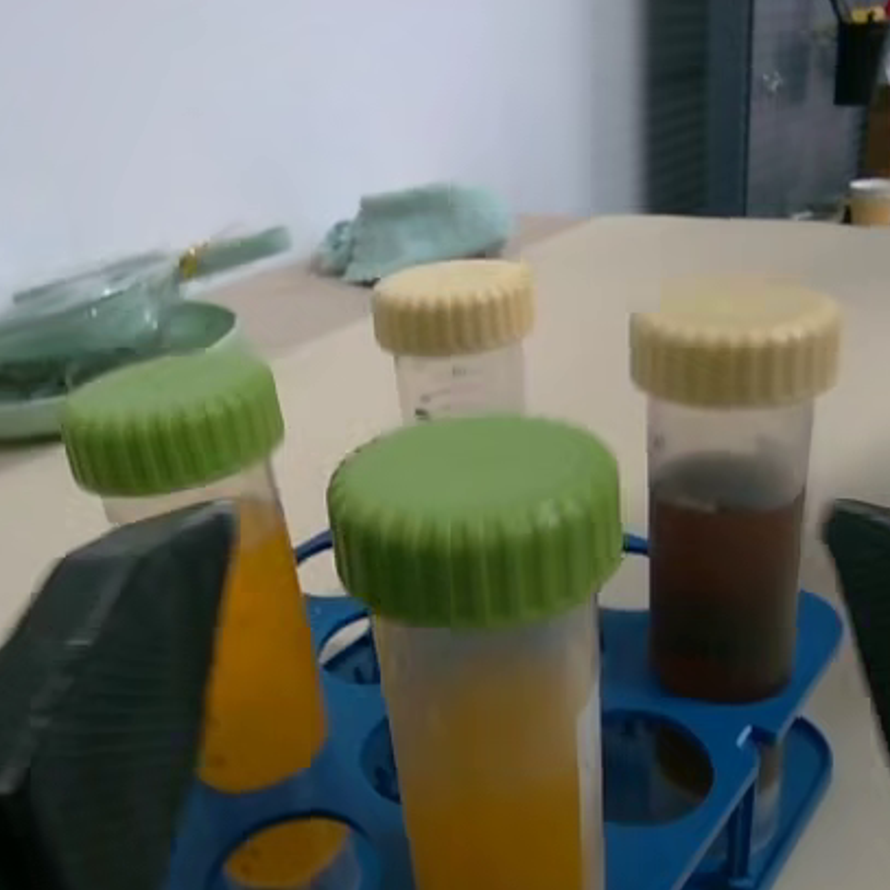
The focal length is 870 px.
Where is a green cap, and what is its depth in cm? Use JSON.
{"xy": [473, 523], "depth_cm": 9.1}
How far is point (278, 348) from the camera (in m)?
0.560
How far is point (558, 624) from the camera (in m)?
0.097
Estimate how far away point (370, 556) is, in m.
0.094
